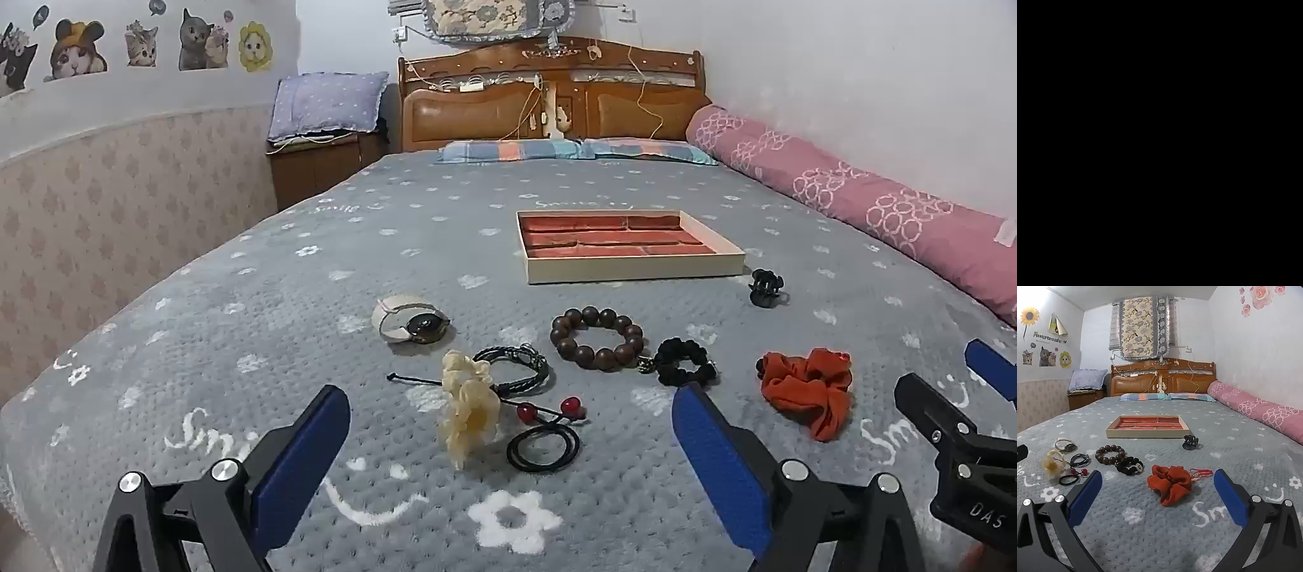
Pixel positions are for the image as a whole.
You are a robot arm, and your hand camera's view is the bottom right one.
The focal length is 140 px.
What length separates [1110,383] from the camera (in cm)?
215.8

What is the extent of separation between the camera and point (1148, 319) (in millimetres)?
1780

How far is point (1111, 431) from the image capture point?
1.702 ft

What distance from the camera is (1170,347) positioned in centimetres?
199.3

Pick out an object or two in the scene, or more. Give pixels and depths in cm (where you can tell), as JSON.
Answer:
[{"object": "orange scrunchie", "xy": [1170, 484], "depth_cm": 23.7}, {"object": "brown bead bracelet", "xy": [1111, 454]}, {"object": "black bead bracelet", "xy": [1130, 465]}, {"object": "cream flower hair tie", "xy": [1052, 465]}, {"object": "red cord", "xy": [1201, 474]}, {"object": "jewelry tray", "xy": [1148, 434], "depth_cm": 51.8}]

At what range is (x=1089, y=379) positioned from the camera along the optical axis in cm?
189.3

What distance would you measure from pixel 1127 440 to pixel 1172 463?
216 mm

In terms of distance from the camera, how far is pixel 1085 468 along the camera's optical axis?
0.309m

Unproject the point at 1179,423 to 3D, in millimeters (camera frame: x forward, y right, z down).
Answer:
(694, 100, -27)

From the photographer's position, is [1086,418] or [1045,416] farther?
[1045,416]

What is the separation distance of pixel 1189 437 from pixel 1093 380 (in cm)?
204.7

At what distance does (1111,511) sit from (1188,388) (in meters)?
2.042

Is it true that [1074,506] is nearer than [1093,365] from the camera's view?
Yes

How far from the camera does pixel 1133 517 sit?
0.619ft

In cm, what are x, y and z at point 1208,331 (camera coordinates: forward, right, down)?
(183.2, 86.8, -171.6)

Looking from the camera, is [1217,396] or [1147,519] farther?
[1217,396]

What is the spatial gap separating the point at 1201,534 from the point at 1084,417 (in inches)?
37.36

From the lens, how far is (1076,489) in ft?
0.238
